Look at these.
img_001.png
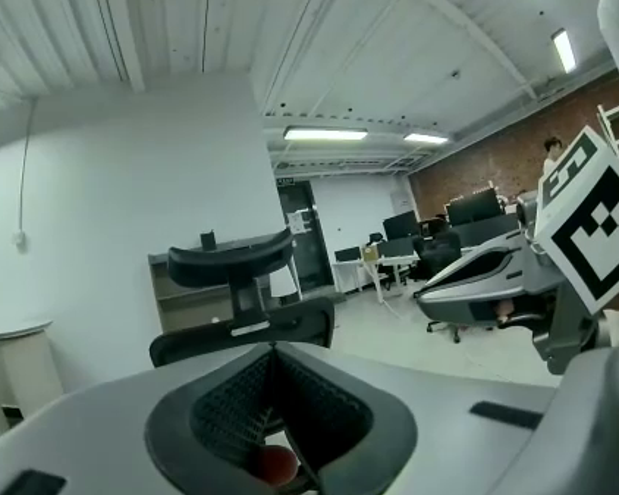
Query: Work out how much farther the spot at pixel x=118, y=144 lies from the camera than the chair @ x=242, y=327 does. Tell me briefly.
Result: By about 0.65m.
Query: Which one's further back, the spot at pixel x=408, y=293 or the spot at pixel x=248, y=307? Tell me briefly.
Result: I'd go with the spot at pixel x=408, y=293.
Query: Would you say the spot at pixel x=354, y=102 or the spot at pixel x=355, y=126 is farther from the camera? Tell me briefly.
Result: That would be the spot at pixel x=355, y=126.
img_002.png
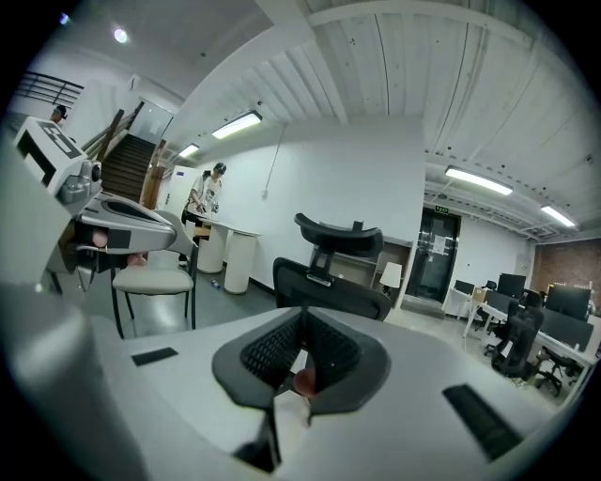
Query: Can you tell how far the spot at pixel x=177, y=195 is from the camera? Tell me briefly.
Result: 3.19m or so.
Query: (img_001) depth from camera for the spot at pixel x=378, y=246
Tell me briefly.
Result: Roughly 3.58m.
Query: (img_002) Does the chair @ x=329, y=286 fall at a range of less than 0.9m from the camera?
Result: Yes
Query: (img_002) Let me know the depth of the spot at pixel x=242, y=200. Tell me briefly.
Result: The depth is 2.17m.
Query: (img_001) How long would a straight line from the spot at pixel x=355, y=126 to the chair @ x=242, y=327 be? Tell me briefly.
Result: About 3.42m.
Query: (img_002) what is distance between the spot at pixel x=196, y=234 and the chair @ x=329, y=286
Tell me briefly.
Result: I'd say 2.01m.
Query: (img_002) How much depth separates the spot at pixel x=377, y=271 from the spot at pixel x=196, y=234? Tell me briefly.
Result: My estimate is 0.53m.
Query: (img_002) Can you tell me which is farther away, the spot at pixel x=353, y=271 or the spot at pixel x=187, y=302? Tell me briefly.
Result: The spot at pixel x=353, y=271 is further away.
